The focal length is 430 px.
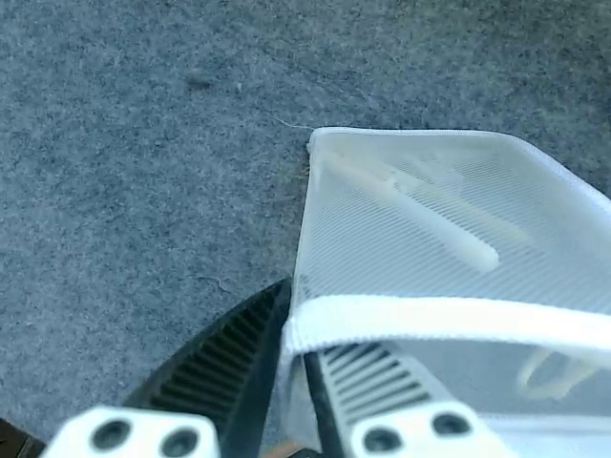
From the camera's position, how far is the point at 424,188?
262 mm

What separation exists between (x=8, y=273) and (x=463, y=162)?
316 mm

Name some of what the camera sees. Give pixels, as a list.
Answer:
- pouch (450,278)

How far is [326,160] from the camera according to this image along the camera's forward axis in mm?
275

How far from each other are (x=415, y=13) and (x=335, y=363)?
0.271 meters

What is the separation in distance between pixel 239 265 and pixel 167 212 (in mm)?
62

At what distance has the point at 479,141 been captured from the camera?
0.915ft

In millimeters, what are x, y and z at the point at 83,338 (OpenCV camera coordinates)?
(-153, 74, 296)

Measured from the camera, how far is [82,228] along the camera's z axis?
0.300 meters

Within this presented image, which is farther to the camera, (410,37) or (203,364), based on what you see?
(410,37)

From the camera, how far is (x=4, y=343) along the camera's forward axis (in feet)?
0.977

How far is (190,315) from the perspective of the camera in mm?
294

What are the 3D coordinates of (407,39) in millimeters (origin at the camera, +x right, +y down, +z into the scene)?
(68, -129, 292)

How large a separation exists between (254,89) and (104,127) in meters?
0.108

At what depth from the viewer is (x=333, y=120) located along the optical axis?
0.962ft

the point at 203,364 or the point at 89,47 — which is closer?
the point at 203,364

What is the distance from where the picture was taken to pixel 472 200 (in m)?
0.257
